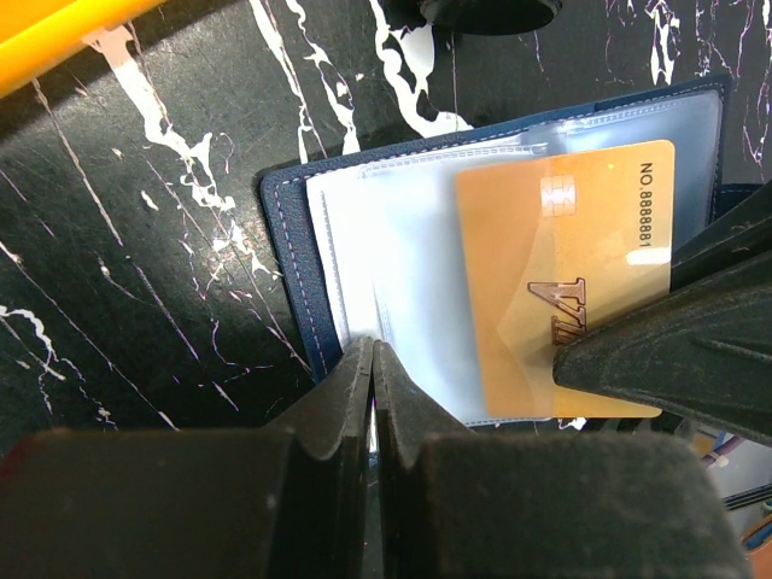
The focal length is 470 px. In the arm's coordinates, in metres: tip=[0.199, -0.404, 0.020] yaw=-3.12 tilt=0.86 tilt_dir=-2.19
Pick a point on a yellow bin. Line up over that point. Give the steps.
Yellow bin: pixel (41, 30)
Going straight down, the gripper lands at: (360, 345)
Error right in the image ~ -0.077 m
Error up in the image ~ 0.072 m
Image right, in the arm's axes = (cos(yaw), sin(yaw)) = (cos(-3.12), sin(-3.12)) = (-1.000, -0.022)
Image up, in the arm's axes = (-sin(yaw), cos(yaw)) = (0.022, -1.000)
Move = error right * image right + error up * image up = -0.077 * (-1.000, -0.022) + 0.072 * (0.022, -1.000) = (0.079, -0.070) m
Goal = tip + move = (0.199, -0.404) + (0.079, -0.070) = (0.278, -0.474) m
Distance to move = sqrt(0.079**2 + (-0.070)**2) = 0.106 m
Already lined up (within 0.02 m)? 0.106 >= 0.02, so no
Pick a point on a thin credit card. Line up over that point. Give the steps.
Thin credit card: pixel (567, 234)
Going straight down, the gripper lands at: (360, 345)
Error right in the image ~ 0.033 m
Error up in the image ~ 0.038 m
Image right, in the arm's axes = (cos(yaw), sin(yaw)) = (cos(-3.12), sin(-3.12)) = (-1.000, -0.022)
Image up, in the arm's axes = (-sin(yaw), cos(yaw)) = (0.022, -1.000)
Move = error right * image right + error up * image up = 0.033 * (-1.000, -0.022) + 0.038 * (0.022, -1.000) = (-0.032, -0.039) m
Goal = tip + move = (0.199, -0.404) + (-0.032, -0.039) = (0.167, -0.443) m
Distance to move = sqrt((-0.032)**2 + (-0.039)**2) = 0.050 m
Already lined up (within 0.02 m)? 0.050 >= 0.02, so no
